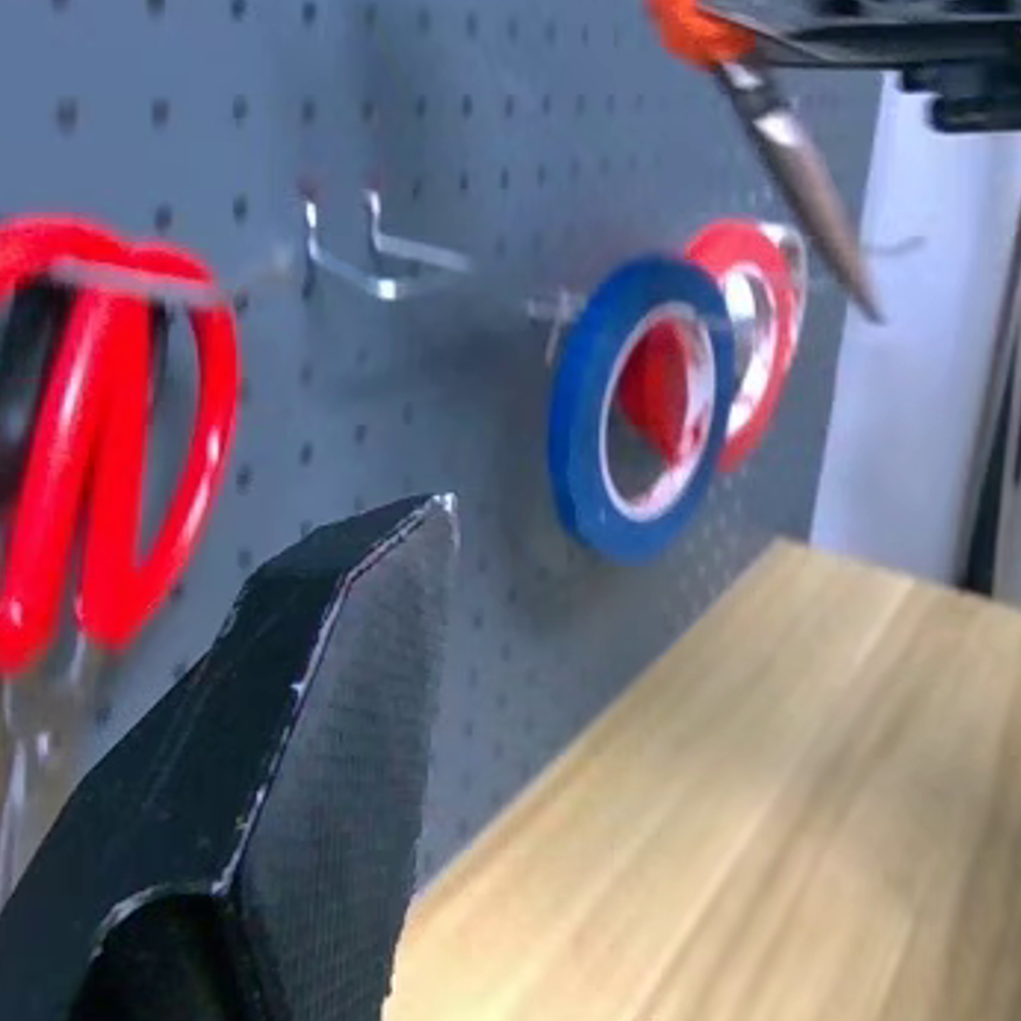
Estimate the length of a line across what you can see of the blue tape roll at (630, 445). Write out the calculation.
Actual size ~ 11.6 cm
Edge pixels: (605, 555), (673, 259)
Apparent size = sqrt((673 - 605)**2 + (555 - 259)**2) = 304 px
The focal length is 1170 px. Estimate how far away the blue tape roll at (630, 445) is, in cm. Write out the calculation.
Depth = focal length * actual size / apparent size = 1170 * 11.6 / 304 = 44.6 cm
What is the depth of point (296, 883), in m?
0.067
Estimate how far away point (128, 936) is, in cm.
5.8
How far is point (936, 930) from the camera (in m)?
0.462
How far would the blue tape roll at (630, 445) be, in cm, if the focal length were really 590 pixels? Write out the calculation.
Depth = focal length * actual size / apparent size = 590 * 11.6 / 304 = 22.5 cm
